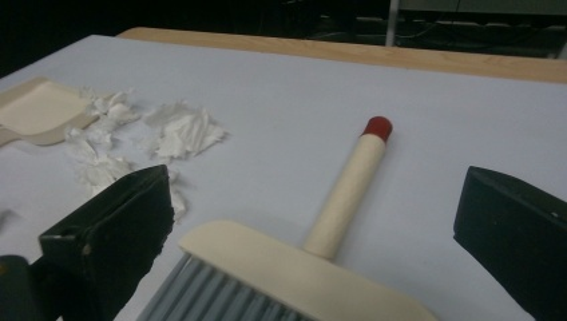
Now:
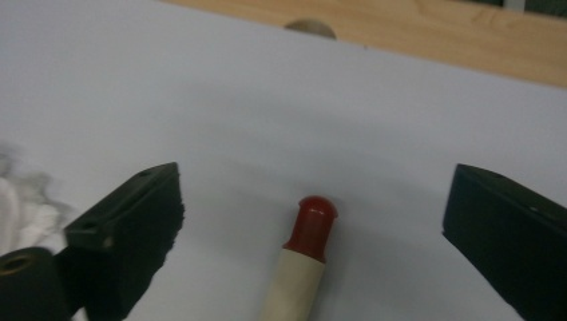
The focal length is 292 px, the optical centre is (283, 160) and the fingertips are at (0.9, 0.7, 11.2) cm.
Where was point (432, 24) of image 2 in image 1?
[454, 64]
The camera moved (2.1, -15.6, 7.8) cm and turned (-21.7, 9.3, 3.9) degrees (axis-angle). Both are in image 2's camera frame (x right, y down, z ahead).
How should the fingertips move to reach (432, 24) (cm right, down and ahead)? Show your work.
Same point in image 1: (454, 64)
Lens distortion: small
With the camera's turn undone = (454, 64) rotated by (21.7, -9.3, -3.9) degrees = (414, -81)
Disparity in y = -81 − 24 = -105 px
Pixels from centre = -81 − 160 = -241 px
Depth = (focal length × move down − pixels from centre × move ahead) ÷ disparity = (292 × (-15.6) − (-241) × 7.8) ÷ (-105) = (-4555.2 − (-1879.8)) ÷ (-105) = -2675.4 ÷ (-105) = 25.5 cm
Right of the camera ≈ 13.2 cm
Down from the camera ≈ -12.0 cm
From the fingertips = (right, down, depth) − fingertips = (13.2, -12.0, 25.5) − (0.9, 0.7, 11.2) = (12.3, -12.7, 14.3) cm
Would closing now pinch that exact spot? no
